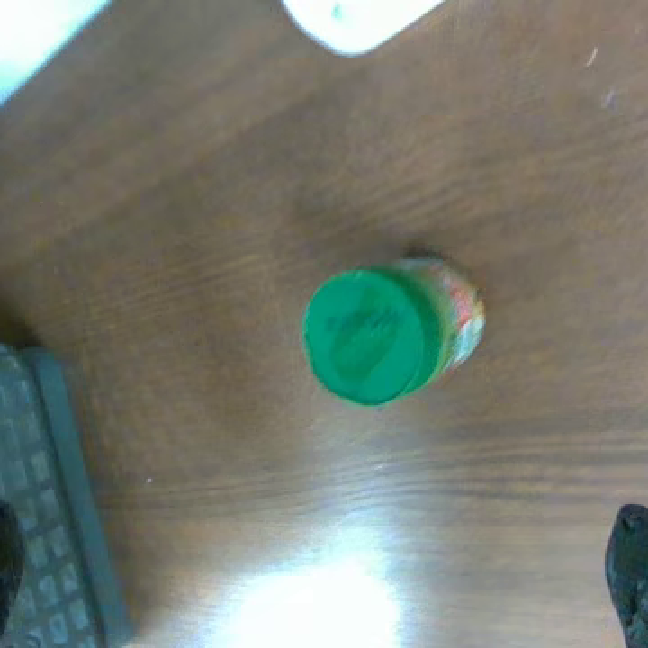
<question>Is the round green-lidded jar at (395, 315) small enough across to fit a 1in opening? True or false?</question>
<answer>false</answer>
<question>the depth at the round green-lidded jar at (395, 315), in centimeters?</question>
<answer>It's about 26.4cm away.</answer>
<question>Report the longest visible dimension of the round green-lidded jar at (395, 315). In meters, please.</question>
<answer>0.099m or so.</answer>
